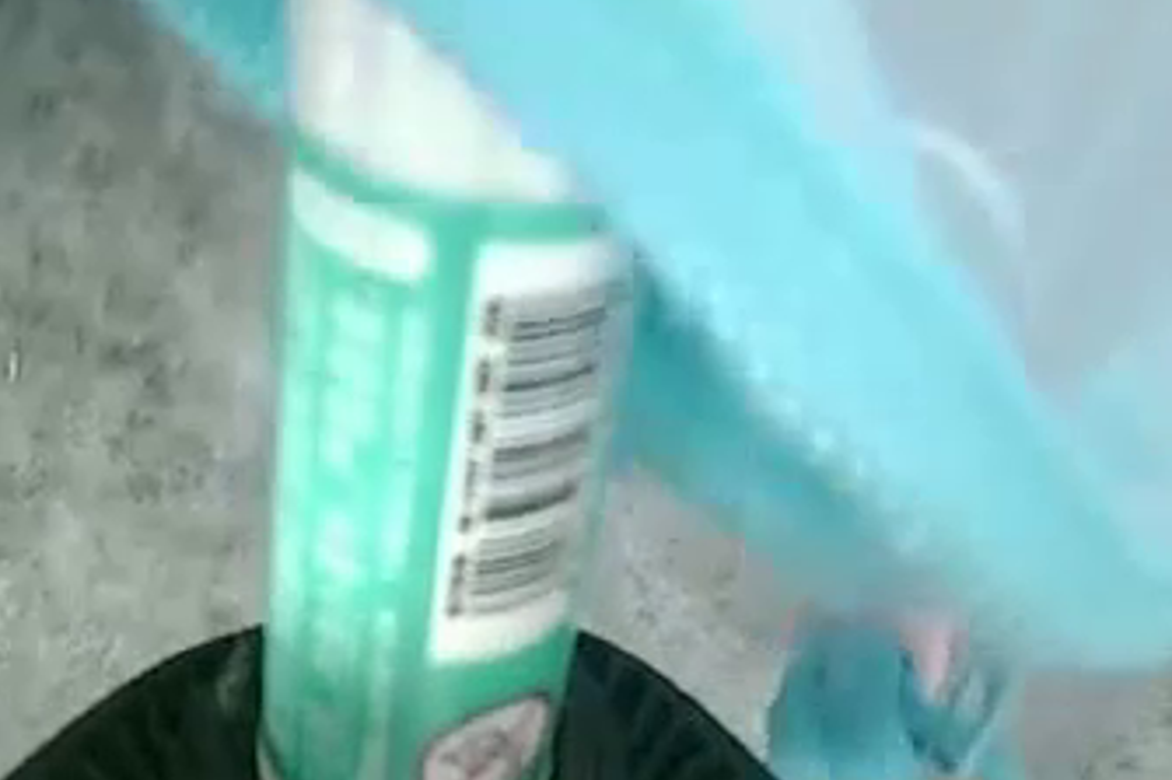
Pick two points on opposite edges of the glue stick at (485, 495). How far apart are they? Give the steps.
True size ≈ 1.9 cm
Endpoints: (275, 487), (601, 500)
Size in pixels = √((601 - 275)² + (500 - 487)²) = 326 px
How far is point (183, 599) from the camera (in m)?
0.195
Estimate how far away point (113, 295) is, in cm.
17.6
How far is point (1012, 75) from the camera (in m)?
0.164
